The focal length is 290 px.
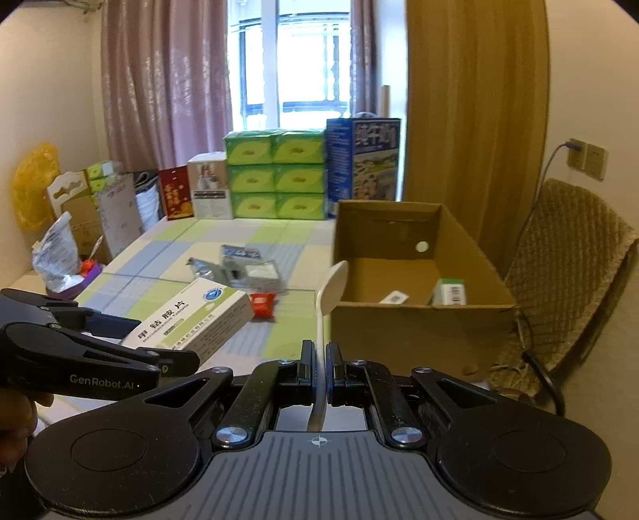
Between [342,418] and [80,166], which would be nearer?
[342,418]

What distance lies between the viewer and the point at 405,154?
807mm

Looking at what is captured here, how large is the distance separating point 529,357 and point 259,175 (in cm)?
73.9

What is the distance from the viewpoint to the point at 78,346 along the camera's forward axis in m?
0.109

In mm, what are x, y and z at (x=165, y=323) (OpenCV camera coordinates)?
(-123, 37, 217)

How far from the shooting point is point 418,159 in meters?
0.811

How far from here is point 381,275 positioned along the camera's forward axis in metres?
0.573

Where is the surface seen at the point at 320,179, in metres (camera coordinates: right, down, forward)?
(0.006, -0.249, 0.739)

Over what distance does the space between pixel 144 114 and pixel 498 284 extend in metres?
2.067

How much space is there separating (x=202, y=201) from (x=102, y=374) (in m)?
0.794

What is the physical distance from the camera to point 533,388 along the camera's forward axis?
0.641 metres

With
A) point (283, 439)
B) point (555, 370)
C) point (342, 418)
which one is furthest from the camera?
point (555, 370)

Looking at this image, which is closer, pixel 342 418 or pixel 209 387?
pixel 209 387

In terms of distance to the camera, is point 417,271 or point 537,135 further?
point 537,135

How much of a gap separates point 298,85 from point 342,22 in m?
0.883

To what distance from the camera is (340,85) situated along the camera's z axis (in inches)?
108.13

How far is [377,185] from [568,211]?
56.3 centimetres

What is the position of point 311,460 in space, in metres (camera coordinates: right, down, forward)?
(-0.001, 0.035, 0.050)

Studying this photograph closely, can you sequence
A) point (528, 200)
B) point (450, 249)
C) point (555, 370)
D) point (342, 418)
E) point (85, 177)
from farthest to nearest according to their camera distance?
point (85, 177)
point (528, 200)
point (555, 370)
point (450, 249)
point (342, 418)

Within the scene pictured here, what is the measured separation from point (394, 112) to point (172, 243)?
2.813 ft

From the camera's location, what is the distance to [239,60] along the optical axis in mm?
2551

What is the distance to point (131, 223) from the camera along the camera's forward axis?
1.385 meters

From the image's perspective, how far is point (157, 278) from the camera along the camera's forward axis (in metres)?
0.580
